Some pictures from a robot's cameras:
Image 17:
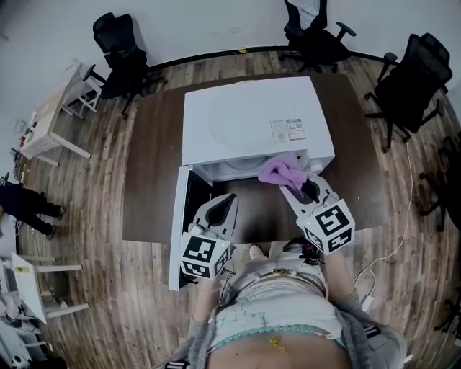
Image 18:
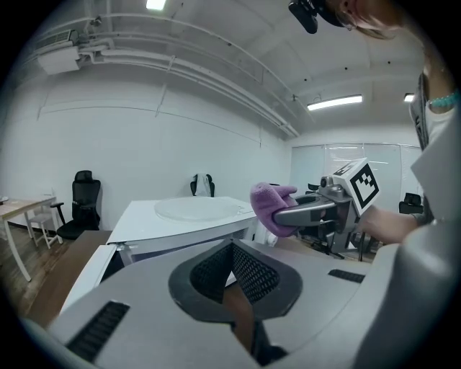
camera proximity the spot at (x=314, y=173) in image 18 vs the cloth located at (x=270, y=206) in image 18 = cloth located at (x=270, y=206) in image 18
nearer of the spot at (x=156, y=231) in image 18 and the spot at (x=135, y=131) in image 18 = spot at (x=156, y=231) in image 18
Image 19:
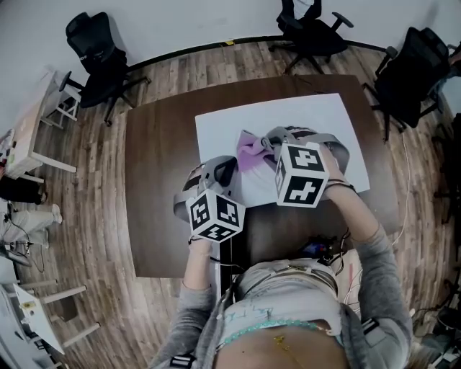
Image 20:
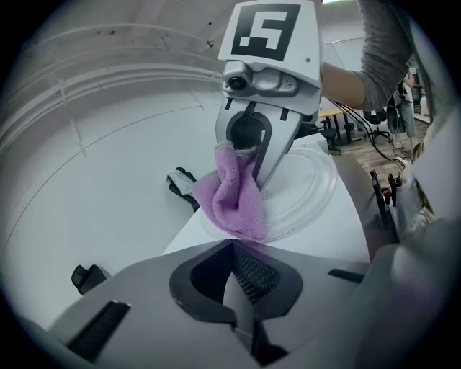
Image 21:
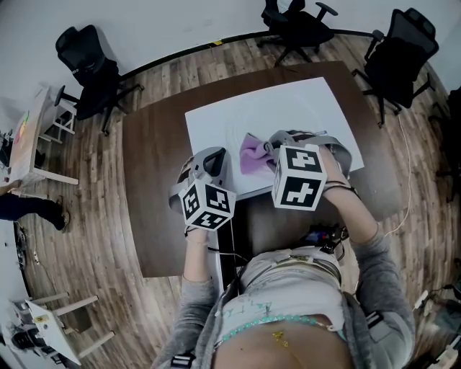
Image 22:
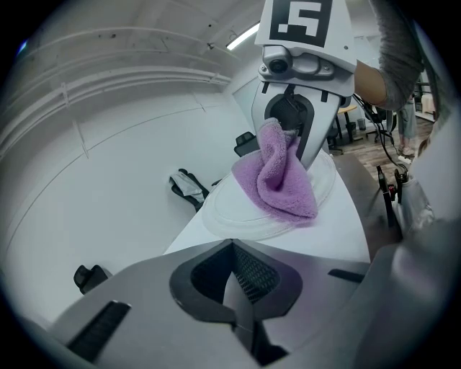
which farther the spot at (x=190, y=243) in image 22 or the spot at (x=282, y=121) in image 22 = spot at (x=190, y=243) in image 22
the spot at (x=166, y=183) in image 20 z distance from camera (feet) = 5
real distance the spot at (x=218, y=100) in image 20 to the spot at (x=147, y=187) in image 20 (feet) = 10
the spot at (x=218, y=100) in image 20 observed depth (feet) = 9
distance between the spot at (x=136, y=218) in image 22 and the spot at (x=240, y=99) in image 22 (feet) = 13
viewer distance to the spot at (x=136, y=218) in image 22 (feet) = 4
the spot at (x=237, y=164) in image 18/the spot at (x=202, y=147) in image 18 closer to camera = spot at (x=202, y=147) in image 18
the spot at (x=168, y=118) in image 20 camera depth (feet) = 5
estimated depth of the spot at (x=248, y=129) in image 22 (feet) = 12
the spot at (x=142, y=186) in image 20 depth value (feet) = 4
